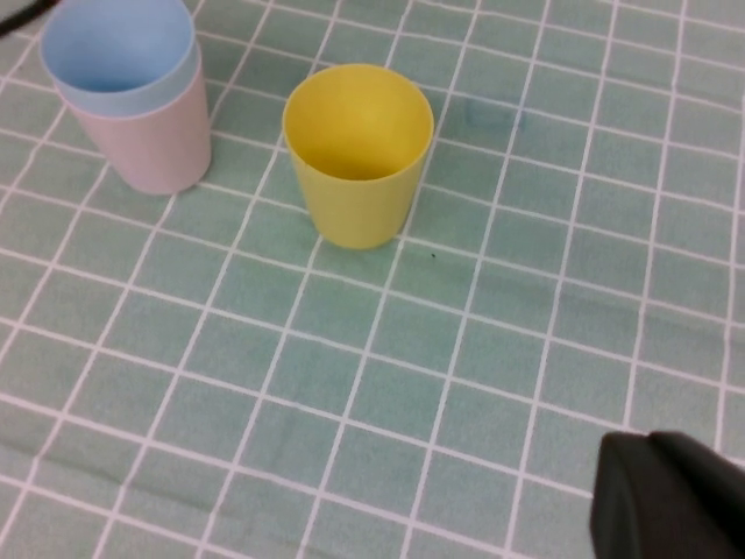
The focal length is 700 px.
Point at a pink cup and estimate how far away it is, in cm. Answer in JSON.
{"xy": [144, 144], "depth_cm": 38.9}
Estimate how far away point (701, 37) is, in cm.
52.0
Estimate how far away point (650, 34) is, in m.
0.520
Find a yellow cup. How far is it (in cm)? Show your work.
Position in the image: (356, 151)
Edge pixels: (338, 65), (395, 235)
Size in pixels = √((395 − 338)² + (235 − 65)²) = 179 px
Actual size ≈ 10.3 cm
Depth = focal length × actual size ÷ size in pixels = 700 × 10.3 ÷ 179 = 40.3 cm
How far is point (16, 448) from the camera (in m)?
0.372
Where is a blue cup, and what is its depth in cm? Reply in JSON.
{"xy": [116, 54], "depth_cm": 40.2}
